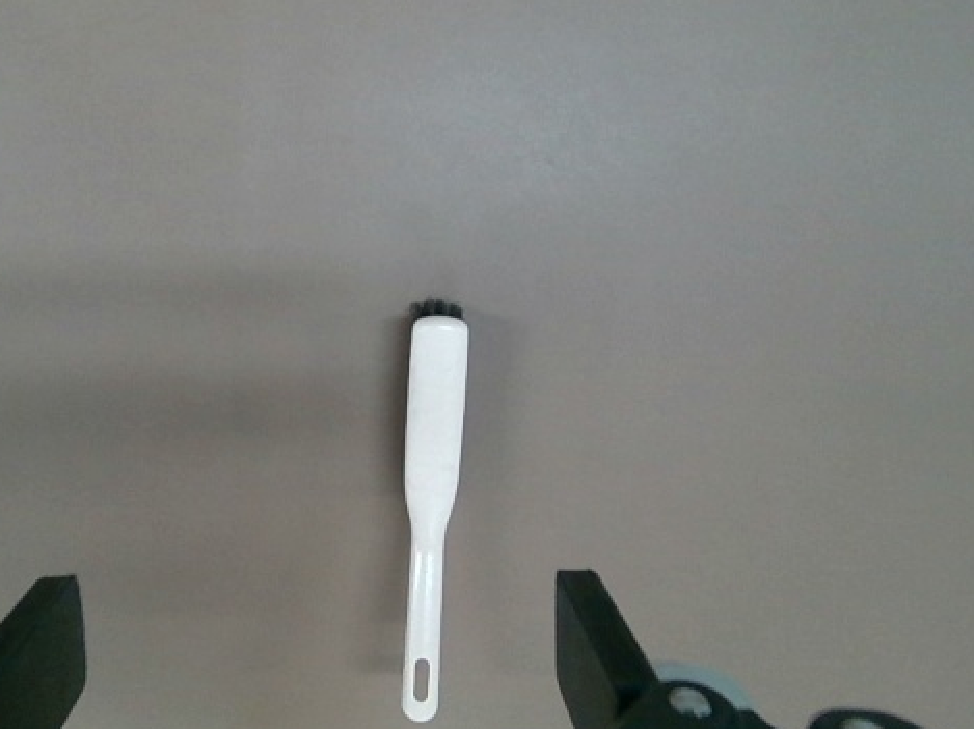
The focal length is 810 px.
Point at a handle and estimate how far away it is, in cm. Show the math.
Location: (424, 561)
Opposite edges: (418, 721), (429, 549)
Span in pixels = √((429 - 418)² + (721 - 549)²) = 172 px
Real span ≈ 11.3 cm
Distance from the camera = focal length · real span / span in pixels = 810 · 11.3 / 172 = 53.2 cm
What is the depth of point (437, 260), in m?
0.582
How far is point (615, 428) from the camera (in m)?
0.596
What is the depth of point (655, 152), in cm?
57.0
